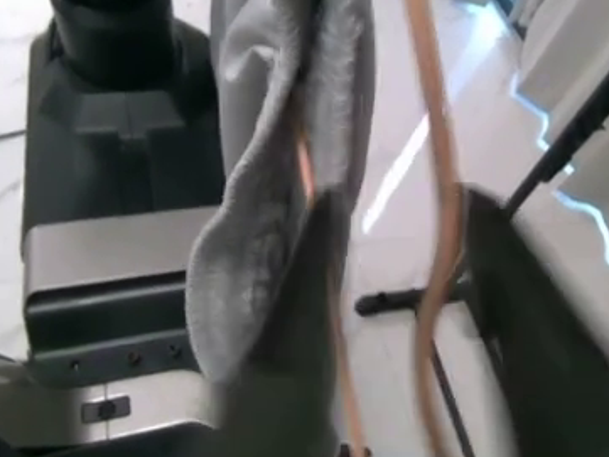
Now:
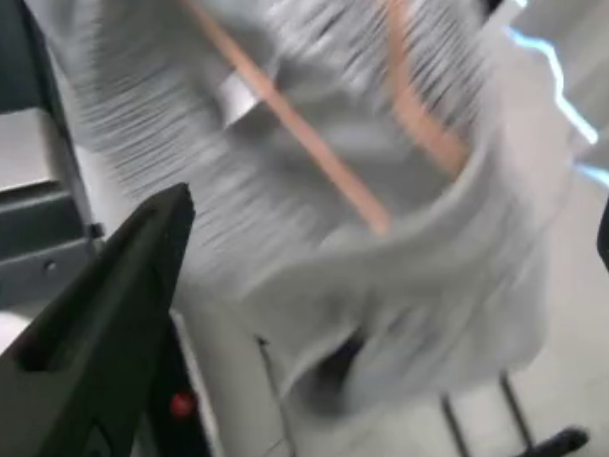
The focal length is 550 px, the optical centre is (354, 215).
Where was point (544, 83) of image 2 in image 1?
[594, 242]
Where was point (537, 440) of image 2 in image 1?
out of view
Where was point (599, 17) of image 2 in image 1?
out of view
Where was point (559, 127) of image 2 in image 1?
out of view
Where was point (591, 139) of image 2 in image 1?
out of view
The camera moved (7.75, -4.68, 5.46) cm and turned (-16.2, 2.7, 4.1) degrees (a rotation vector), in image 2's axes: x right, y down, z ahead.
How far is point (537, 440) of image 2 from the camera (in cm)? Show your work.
Match in image 1: out of view, so can't triangulate
Depth by eye ~ 110.1 cm
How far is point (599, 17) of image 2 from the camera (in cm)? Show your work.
Match in image 1: out of view, so can't triangulate
Depth by eye ~ 131.5 cm
